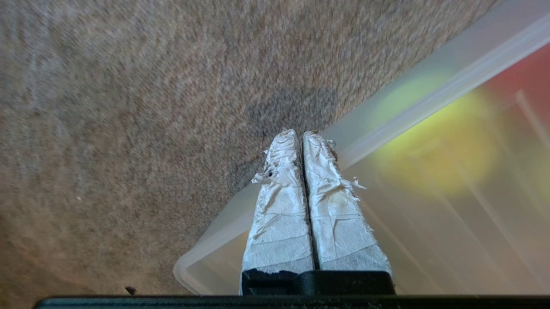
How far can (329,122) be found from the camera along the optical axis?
201 millimetres

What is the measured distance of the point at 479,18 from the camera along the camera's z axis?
0.162m

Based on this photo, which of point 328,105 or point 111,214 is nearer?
point 328,105

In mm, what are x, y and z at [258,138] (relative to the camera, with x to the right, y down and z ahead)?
(-15, -14, 217)

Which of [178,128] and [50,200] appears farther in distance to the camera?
[50,200]

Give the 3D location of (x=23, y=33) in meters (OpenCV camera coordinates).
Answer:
(-0.203, -0.097, 0.218)

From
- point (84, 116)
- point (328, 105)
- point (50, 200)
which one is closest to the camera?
point (328, 105)

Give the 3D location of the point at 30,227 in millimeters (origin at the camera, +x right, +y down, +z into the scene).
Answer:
(-280, 81, 310)

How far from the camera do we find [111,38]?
0.207m

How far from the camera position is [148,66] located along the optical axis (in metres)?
0.210

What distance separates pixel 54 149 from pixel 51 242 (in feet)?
0.422

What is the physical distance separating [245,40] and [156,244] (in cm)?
22.0

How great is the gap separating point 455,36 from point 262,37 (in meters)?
0.120

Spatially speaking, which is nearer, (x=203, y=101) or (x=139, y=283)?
(x=203, y=101)

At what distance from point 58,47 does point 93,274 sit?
0.252 metres

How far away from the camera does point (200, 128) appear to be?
0.730 feet

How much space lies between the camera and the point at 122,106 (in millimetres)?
228

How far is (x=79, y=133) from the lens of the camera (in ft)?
0.808

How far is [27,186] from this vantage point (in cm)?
28.4

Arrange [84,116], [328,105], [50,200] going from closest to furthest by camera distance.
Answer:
1. [328,105]
2. [84,116]
3. [50,200]

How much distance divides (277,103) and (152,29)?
0.105m

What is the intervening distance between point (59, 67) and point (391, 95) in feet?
0.844

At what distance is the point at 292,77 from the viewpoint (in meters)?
0.194
